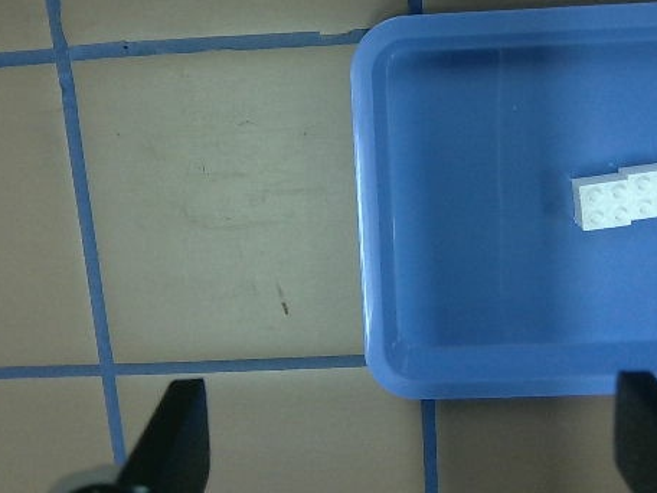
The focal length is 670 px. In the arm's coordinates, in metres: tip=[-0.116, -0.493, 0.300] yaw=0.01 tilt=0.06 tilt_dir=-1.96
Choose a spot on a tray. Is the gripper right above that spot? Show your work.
Tray: pixel (483, 110)
Spot straight below the gripper: (386, 158)
Error right in the picture: about 0.066 m
Error up in the picture: about 0.031 m
Picture right, in the arm's axes = (cos(yaw), sin(yaw)) = (cos(0.01), sin(0.01)) = (1.000, 0.010)
Picture up, in the arm's axes = (-sin(yaw), cos(yaw)) = (-0.010, 1.000)
Move = error right * picture right + error up * picture up = 0.066 * (1.000, 0.010) + 0.031 * (-0.010, 1.000) = (0.066, 0.032) m
Goal = tip + move = (-0.116, -0.493) + (0.066, 0.032) = (-0.050, -0.461) m
Distance to move = sqrt(0.066^2 + 0.032^2) = 0.073 m
Lined up (within 0.02 m)? 0.073 >= 0.02, so no
